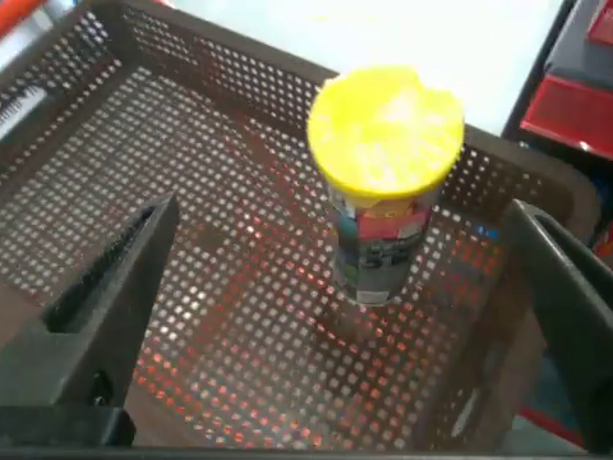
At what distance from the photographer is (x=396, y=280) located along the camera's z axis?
30.4 cm

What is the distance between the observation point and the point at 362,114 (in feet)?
0.657

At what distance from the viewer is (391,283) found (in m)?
0.307

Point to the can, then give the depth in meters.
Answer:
(385, 141), 0.195 meters

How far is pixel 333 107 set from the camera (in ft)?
0.664

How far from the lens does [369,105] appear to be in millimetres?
201

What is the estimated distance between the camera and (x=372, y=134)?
7.73 inches

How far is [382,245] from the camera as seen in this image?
0.239 meters
